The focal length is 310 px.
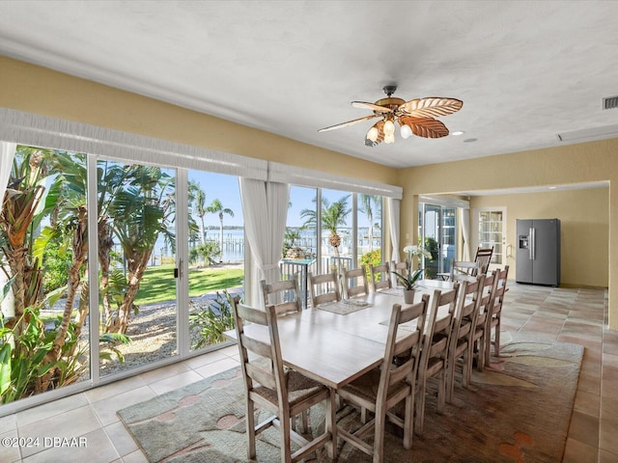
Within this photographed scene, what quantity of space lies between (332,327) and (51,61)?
2.92 meters

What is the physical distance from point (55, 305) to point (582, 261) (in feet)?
33.6

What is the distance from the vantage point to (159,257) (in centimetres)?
327

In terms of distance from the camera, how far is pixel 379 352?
6.14 ft

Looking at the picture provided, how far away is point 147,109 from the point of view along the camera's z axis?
3.01 metres

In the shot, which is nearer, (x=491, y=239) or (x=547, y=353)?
(x=547, y=353)

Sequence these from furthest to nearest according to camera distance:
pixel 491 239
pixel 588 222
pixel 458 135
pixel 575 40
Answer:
pixel 491 239
pixel 588 222
pixel 458 135
pixel 575 40

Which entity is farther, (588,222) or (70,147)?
(588,222)

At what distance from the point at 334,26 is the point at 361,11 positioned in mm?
207

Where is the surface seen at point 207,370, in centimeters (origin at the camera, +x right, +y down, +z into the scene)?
(-103, 141, 317)

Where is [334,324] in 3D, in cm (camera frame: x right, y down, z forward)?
(19, 71, 238)

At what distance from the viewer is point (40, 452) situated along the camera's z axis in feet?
6.68

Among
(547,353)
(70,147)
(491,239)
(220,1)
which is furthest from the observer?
(491,239)

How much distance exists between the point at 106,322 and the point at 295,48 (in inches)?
115

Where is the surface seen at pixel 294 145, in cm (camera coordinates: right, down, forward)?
(-20, -123, 446)

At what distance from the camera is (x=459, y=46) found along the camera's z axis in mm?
2184

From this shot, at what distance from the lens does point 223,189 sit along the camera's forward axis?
12.3 ft

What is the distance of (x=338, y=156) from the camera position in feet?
17.0

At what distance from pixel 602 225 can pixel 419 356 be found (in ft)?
27.3

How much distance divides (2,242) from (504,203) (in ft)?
33.7

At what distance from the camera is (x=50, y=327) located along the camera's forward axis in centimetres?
272

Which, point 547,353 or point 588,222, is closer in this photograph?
point 547,353

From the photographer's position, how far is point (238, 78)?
2.69 meters
